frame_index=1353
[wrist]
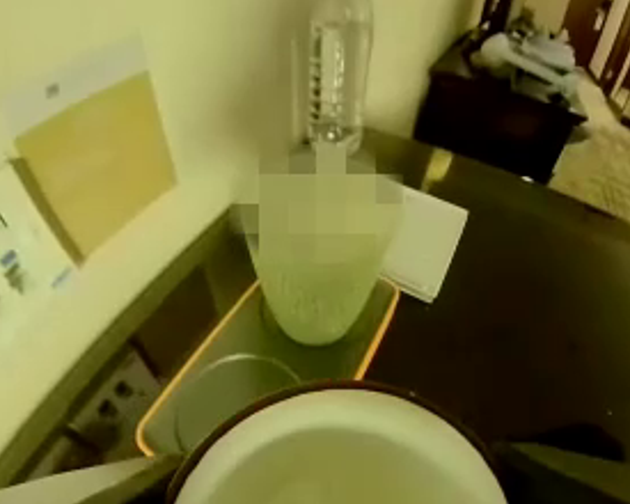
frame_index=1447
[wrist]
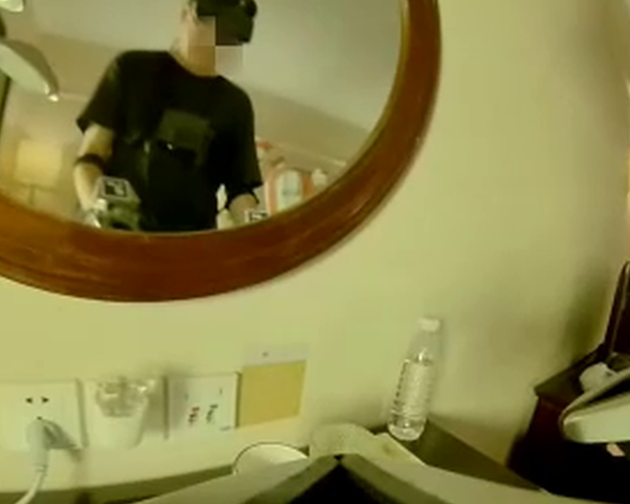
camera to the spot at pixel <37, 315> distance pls 12 inches.
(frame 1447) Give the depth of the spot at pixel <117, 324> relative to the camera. 14 inches.
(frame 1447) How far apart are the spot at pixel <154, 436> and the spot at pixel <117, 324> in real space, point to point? 6 inches.
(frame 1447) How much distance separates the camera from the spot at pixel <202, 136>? 15 inches.
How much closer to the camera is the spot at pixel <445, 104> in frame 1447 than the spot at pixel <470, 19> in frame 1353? 36 inches.
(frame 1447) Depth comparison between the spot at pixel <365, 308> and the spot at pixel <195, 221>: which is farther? The spot at pixel <365, 308>.
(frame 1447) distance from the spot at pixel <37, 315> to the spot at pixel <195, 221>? 8 inches.
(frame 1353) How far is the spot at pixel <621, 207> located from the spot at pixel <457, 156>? 92 inches.
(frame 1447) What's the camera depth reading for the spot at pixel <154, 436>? 15 inches.
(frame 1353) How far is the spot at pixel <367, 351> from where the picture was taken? 9 inches.
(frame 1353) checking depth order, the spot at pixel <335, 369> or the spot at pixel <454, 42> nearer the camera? The spot at pixel <335, 369>.
